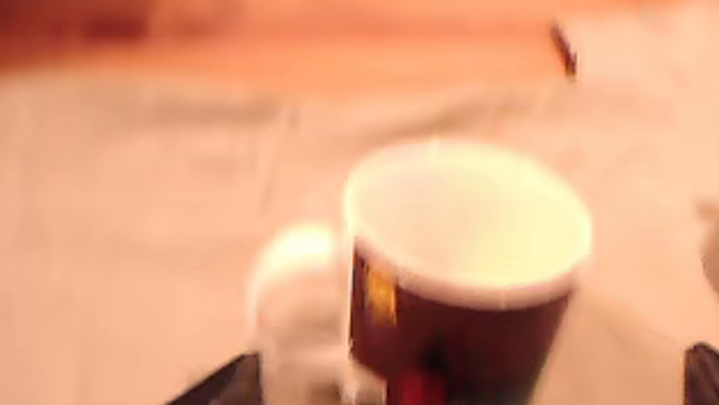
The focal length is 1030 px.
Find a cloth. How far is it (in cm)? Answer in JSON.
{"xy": [97, 218], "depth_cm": 42.5}
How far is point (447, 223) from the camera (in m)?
0.376
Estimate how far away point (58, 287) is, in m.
0.385
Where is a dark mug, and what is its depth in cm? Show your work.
Position in the image: (459, 252)
Endpoints: (363, 403), (470, 143)
Apparent size = √((470 - 363)² + (403 - 143)²) = 281 px
Actual size ≈ 9.8 cm
Distance from the camera = focal length × actual size / apparent size = 1030 × 9.8 / 281 = 35.9 cm
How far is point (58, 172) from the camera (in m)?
0.446
